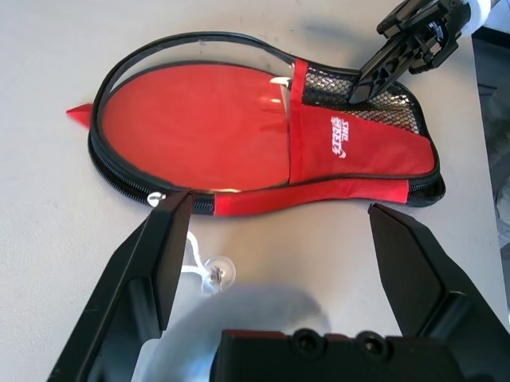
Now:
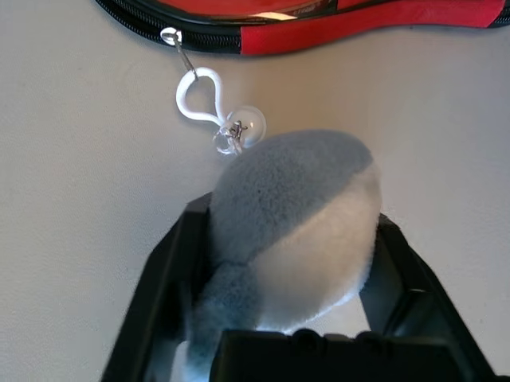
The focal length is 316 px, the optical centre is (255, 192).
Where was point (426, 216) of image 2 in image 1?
hidden
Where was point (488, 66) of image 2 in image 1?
hidden
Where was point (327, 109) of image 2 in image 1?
[284, 261]
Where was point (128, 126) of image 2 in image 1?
hidden
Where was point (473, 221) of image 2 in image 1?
hidden
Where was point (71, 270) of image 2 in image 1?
out of view
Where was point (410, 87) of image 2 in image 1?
[350, 244]
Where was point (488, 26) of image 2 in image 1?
[402, 199]
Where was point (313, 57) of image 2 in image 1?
[272, 217]
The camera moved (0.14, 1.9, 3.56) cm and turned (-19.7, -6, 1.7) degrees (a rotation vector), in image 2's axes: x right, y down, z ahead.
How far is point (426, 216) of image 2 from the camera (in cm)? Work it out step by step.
Match in image 1: hidden, so can't triangulate
Depth ≈ 17.6 cm
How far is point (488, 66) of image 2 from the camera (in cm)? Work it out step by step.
Match in image 1: hidden, so can't triangulate
Depth ≈ 19.2 cm
